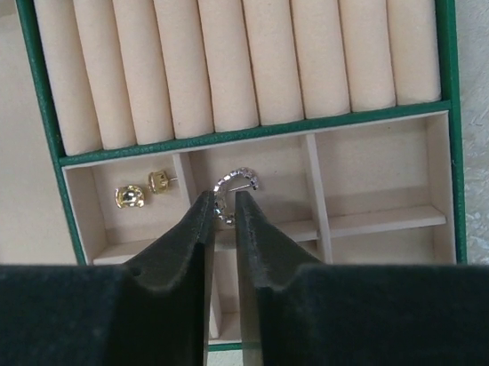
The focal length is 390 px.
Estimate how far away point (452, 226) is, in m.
0.139
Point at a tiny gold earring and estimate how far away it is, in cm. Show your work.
Pixel: (128, 196)
Endpoints: (115, 197), (144, 195)
Apparent span = sqrt((144 - 115)^2 + (197 - 195)^2) = 29 px
Actual span: about 1.2 cm
Depth = focal length * actual span / apparent span = 390 * 1.2 / 29 = 16.1 cm
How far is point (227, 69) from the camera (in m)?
0.139
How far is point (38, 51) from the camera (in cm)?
14.5
